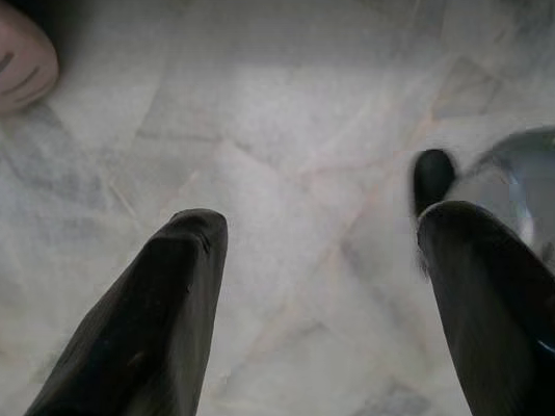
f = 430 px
<question>What's the camera depth reading for the surface at 444,219?</question>
<answer>The surface at 444,219 sits 9.2 centimetres from the camera.</answer>
<question>the surface at 111,148 or the surface at 380,122 nearer to camera</question>
<answer>The nearer to the camera, of the surface at 111,148 and the surface at 380,122, is the surface at 380,122.</answer>
<question>Does the gap between the lens and the surface at 429,39 exceed 76 centimetres?</question>
<answer>No</answer>
<question>depth of the surface at 379,108</question>
<answer>In this image, the depth of the surface at 379,108 is roughly 61.5 centimetres.</answer>
<question>I'd like the distance from the camera to the surface at 167,81.</question>
<answer>Along the camera's viewing axis, the surface at 167,81 is 67.7 centimetres out.</answer>
<question>Could you estimate how far the surface at 54,239 is from the camera?</question>
<answer>The image puts the surface at 54,239 at a depth of 76.7 centimetres.</answer>
<question>Distance, the surface at 444,219 to the surface at 429,39?</question>
<answer>The direct distance between the surface at 444,219 and the surface at 429,39 works out to 58.3 centimetres.</answer>
